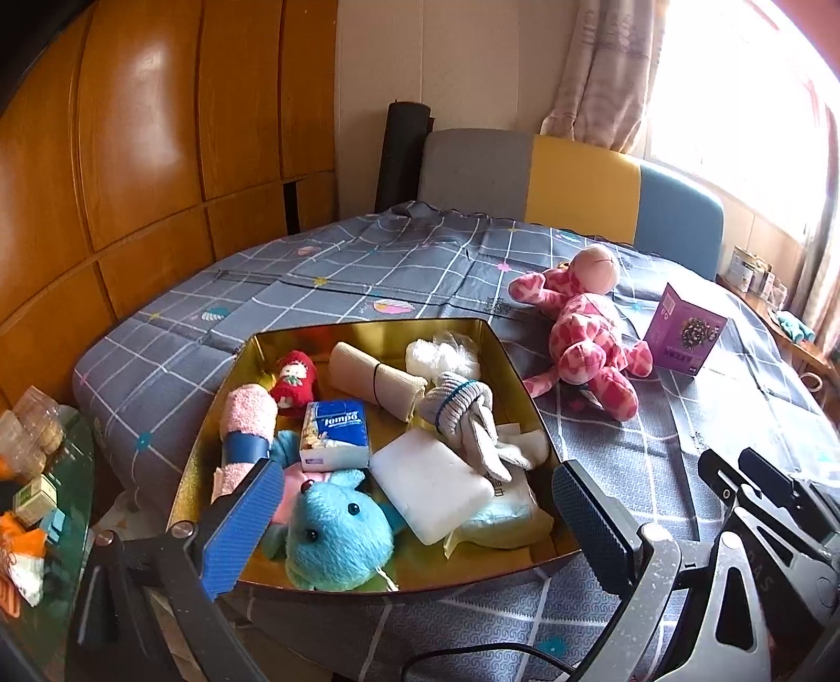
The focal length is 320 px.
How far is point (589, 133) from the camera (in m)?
0.801
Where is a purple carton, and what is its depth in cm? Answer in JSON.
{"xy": [681, 337], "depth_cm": 34.8}
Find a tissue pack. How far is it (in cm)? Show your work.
Pixel: (334, 436)
Edge pixels: (300, 438), (367, 432)
Span in the image = sqrt((367 - 300)^2 + (438 - 432)^2) = 67 px
True span ≈ 5.2 cm
Depth = focal length * true span / span in the image = 320 * 5.2 / 67 = 24.8 cm
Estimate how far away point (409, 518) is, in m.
0.188
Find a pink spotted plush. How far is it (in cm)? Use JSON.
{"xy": [587, 351], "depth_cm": 26.1}
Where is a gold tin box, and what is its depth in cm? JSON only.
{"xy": [421, 569], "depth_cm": 19.2}
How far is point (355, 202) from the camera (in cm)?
135.5
